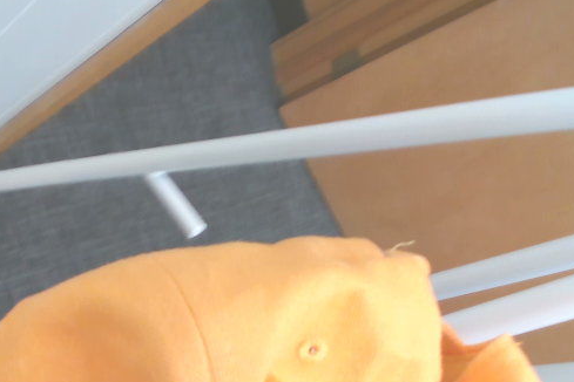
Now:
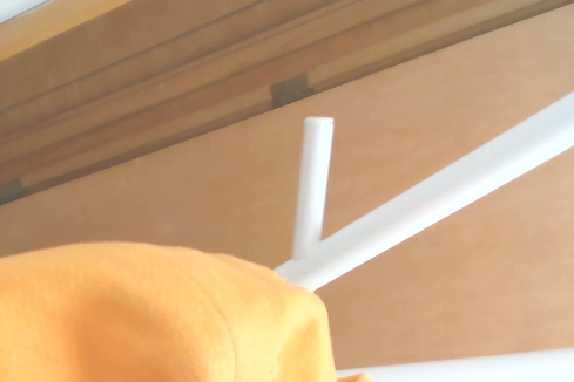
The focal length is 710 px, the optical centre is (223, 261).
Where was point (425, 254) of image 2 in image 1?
out of view
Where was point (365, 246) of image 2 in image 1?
out of view
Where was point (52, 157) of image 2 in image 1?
[394, 16]
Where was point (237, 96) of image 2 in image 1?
out of view
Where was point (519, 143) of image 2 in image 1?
out of view
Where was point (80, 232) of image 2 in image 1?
[427, 98]
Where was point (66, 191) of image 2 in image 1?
[411, 52]
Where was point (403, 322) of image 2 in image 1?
out of view
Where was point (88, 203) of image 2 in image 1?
[437, 62]
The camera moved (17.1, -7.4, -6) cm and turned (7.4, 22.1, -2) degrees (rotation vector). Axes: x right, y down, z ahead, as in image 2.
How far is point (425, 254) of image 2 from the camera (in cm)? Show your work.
Match in image 1: out of view, so can't triangulate
Estimated depth ≈ 157.7 cm
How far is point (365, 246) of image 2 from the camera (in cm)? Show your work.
Match in image 1: out of view, so can't triangulate
Estimated depth ≈ 32.2 cm
